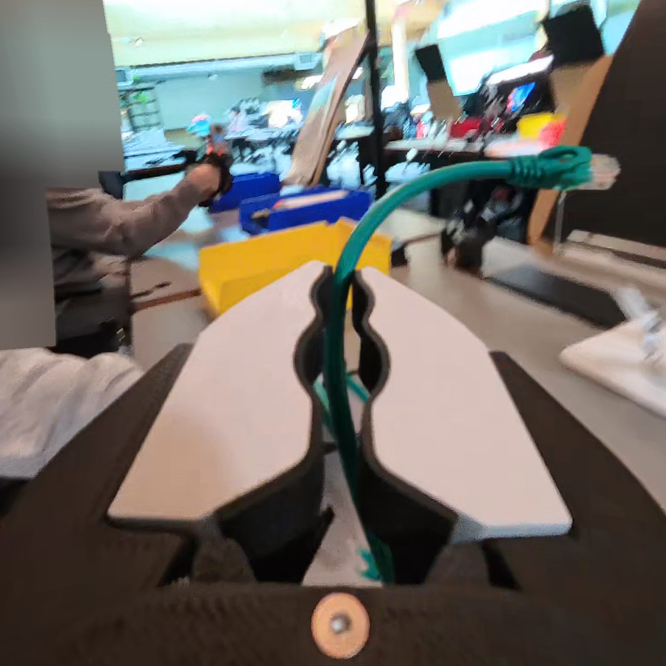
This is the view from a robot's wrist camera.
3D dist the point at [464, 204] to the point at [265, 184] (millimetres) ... 799
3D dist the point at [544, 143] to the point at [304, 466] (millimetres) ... 2683
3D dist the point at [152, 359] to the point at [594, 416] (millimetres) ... 572
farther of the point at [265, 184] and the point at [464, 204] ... point at [265, 184]
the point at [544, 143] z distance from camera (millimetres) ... 2325
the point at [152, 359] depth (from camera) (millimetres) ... 704
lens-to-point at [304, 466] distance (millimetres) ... 74
